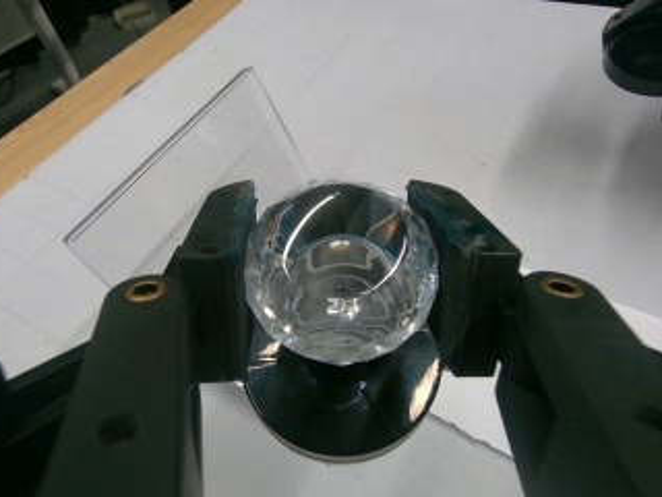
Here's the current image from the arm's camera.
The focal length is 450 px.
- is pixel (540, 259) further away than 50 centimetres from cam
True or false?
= false
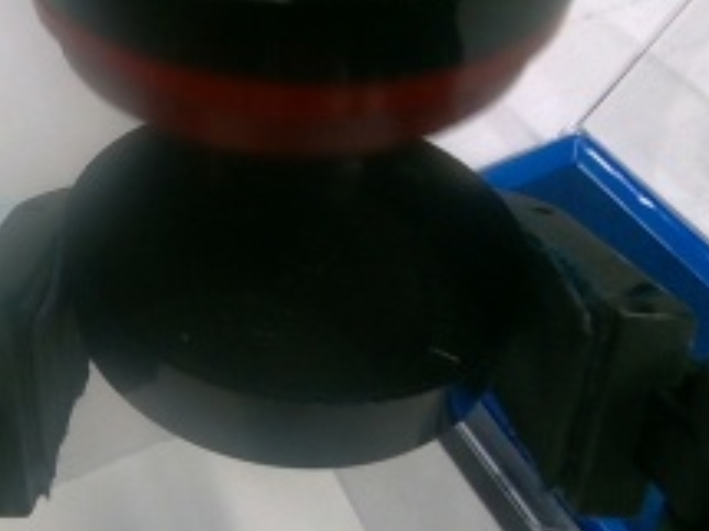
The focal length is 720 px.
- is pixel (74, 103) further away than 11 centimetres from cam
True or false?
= true
